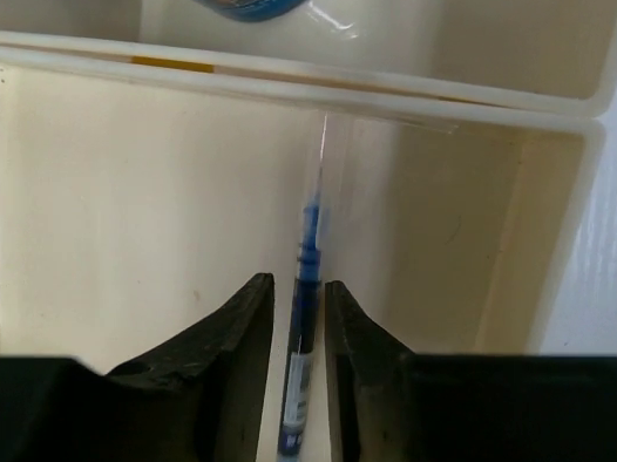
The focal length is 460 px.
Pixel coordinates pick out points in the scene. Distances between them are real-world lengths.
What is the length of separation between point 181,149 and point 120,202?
37 mm

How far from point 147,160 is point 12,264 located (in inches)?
3.49

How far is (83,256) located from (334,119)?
12.7 centimetres

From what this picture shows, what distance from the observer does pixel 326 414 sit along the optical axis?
0.176 metres

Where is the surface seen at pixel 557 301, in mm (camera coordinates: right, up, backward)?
(81, -23, -146)

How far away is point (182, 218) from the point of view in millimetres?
183

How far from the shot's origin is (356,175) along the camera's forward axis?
157 millimetres

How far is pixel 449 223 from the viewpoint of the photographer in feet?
0.494

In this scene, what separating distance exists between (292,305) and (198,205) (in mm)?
54

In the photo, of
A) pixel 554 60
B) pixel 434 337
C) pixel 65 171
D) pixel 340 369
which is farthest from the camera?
pixel 65 171

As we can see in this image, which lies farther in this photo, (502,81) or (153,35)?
(153,35)

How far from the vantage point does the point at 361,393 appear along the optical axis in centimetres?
6.1

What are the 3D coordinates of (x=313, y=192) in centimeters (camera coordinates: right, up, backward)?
(0.2, 1.3, -16.2)

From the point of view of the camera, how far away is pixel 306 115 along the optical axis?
159mm

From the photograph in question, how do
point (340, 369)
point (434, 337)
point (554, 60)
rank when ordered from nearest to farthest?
point (340, 369), point (554, 60), point (434, 337)

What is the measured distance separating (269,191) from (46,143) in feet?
0.345

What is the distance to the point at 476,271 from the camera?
0.496 ft

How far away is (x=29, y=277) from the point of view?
0.213 meters

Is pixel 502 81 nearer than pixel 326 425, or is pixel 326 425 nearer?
pixel 502 81

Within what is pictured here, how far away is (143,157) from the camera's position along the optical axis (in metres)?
0.184

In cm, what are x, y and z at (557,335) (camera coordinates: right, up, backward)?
(8.2, -3.4, -14.8)

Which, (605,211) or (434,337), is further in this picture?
(434,337)

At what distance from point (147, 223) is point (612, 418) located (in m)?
0.181
